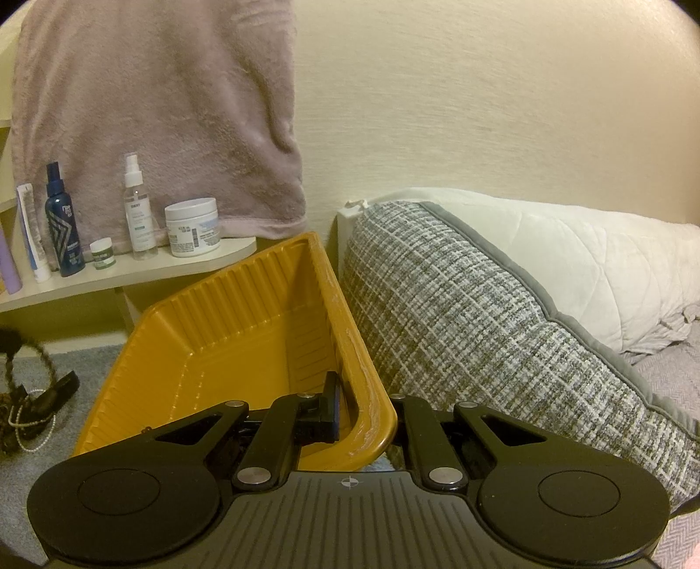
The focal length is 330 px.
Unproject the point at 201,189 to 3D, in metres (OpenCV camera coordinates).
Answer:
(-0.180, -0.136, 0.347)

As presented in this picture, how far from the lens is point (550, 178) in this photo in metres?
0.53

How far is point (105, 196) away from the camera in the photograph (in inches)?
12.15

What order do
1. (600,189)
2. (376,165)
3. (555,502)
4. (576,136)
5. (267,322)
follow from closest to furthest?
1. (555,502)
2. (267,322)
3. (376,165)
4. (576,136)
5. (600,189)

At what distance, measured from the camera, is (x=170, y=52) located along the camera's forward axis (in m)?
0.25

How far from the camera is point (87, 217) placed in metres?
0.31

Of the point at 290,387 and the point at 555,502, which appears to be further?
the point at 290,387

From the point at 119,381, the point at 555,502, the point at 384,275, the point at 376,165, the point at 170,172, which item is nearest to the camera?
the point at 555,502

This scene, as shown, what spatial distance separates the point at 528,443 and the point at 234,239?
37.5 cm

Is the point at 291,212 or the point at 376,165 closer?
the point at 291,212

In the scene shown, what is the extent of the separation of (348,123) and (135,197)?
29.0cm

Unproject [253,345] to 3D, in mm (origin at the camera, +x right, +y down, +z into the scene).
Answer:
(-83, 37, 270)

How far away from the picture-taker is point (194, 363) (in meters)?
0.27

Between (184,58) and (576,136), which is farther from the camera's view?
(576,136)

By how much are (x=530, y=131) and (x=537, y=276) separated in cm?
32.5

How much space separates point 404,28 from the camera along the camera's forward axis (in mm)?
346

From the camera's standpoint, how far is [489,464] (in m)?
0.06

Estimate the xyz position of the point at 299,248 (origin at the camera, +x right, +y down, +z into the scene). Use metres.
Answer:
(-0.048, -0.051, 0.305)

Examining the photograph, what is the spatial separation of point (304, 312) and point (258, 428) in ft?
0.71

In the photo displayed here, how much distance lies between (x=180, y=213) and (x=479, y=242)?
290 millimetres

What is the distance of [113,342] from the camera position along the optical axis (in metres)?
0.34

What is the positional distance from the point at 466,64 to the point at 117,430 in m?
0.61

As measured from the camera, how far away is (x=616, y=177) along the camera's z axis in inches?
22.76
